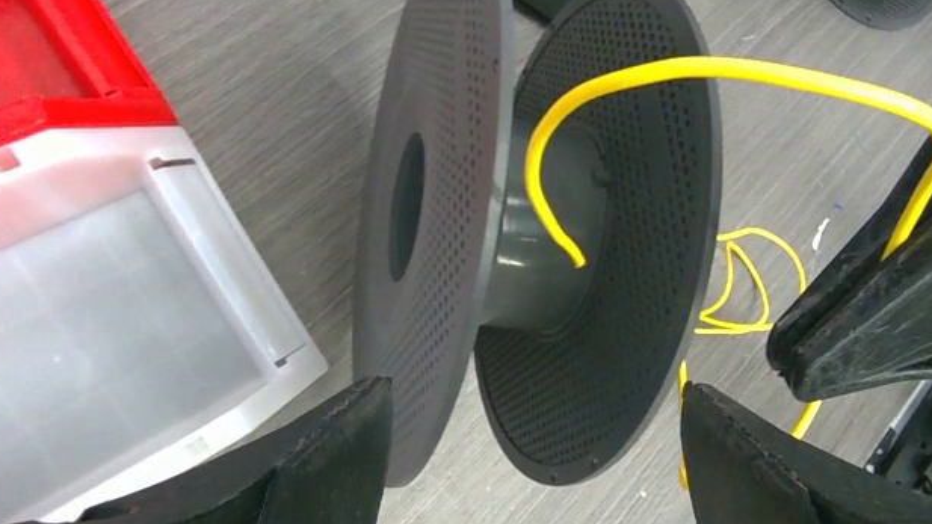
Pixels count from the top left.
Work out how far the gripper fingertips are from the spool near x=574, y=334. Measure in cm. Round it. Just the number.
8

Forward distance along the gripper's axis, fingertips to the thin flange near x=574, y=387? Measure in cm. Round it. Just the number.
4

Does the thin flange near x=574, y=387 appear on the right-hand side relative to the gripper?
yep

